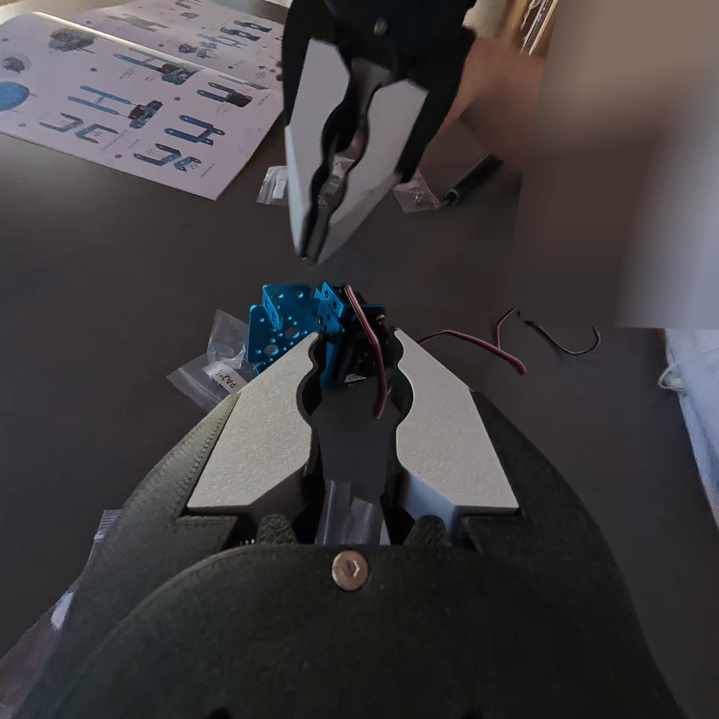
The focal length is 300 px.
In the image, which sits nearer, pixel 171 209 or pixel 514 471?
pixel 514 471

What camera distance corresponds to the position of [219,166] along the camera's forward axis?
27.1 centimetres

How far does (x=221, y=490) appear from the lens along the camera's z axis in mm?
67

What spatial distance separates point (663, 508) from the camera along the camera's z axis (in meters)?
0.182

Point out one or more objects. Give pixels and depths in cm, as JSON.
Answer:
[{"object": "open instruction sheet", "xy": [117, 97], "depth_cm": 28.7}, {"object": "blue metal bracket", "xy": [278, 330], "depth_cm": 15.9}, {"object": "black servo", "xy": [356, 352], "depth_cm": 15.0}, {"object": "dark table", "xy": [117, 272], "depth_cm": 20.1}]

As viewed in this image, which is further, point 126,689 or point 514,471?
point 514,471

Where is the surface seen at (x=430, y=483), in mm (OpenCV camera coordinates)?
(16, 28, 68)

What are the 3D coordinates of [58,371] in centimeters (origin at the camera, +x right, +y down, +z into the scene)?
(-16.4, 0.7, 16.5)

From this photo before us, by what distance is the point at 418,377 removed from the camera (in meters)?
0.101

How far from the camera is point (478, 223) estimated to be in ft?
0.962

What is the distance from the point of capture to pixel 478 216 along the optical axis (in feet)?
0.979

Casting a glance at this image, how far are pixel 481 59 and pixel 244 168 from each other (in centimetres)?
20.3

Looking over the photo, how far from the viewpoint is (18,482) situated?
0.138m

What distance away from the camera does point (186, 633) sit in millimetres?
43

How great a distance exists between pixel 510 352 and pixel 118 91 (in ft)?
1.413

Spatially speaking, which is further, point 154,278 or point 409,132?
point 154,278

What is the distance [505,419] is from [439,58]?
182 millimetres

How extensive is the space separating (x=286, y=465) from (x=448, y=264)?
9.23 inches
